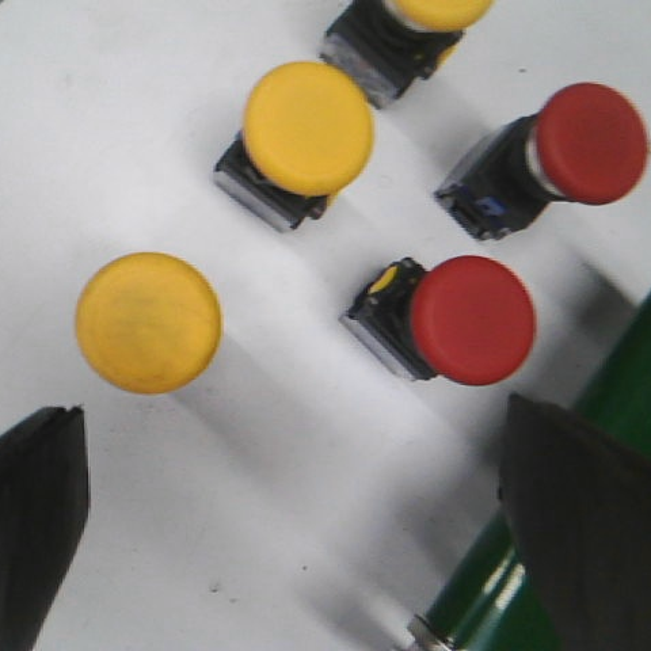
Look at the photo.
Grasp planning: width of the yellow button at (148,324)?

4 cm

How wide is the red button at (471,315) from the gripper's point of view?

4 cm

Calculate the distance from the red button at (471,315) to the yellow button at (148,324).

9 cm

